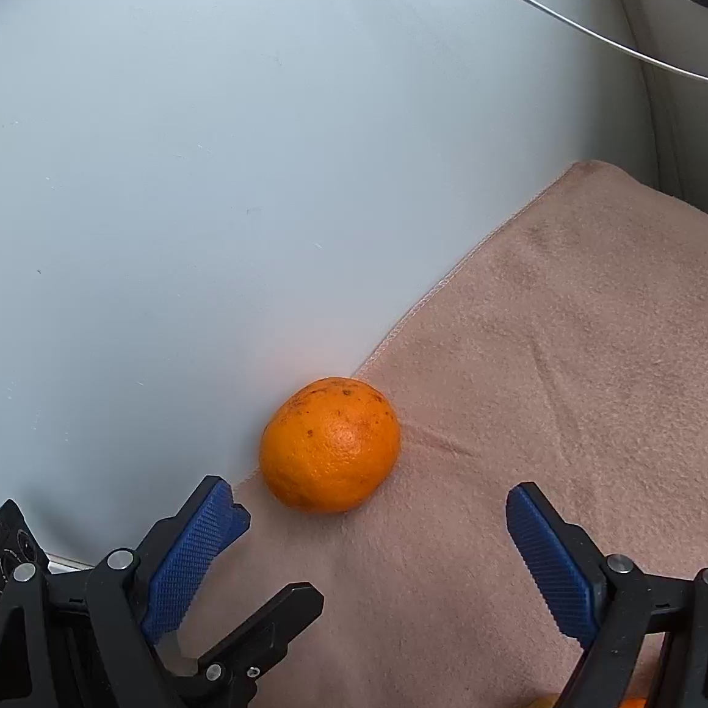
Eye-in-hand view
Horizontal direction for moving the orange at 331,446 to the pink cloth at 615,352? (left/right) Answer: Right
Estimate the width of the orange at 331,446: is it below 7 inches? Answer: Yes
